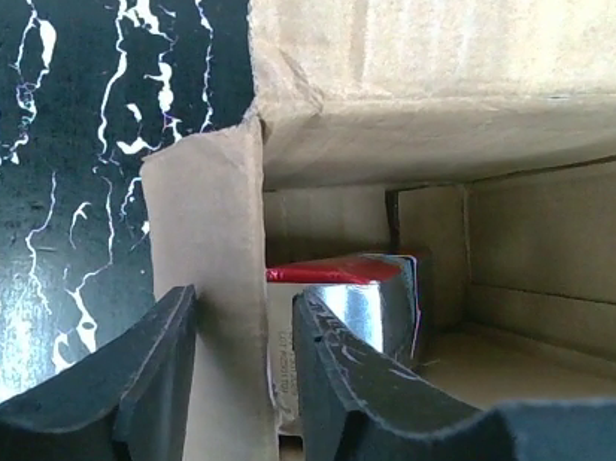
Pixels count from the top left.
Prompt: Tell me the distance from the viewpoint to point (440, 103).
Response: approx. 13.0 cm

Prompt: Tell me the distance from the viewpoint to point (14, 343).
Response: approx. 31.4 cm

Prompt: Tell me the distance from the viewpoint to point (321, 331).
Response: approx. 11.6 cm

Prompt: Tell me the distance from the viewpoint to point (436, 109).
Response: approx. 13.2 cm

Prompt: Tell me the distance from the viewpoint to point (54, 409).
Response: approx. 7.0 cm

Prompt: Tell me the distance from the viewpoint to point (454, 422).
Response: approx. 7.1 cm

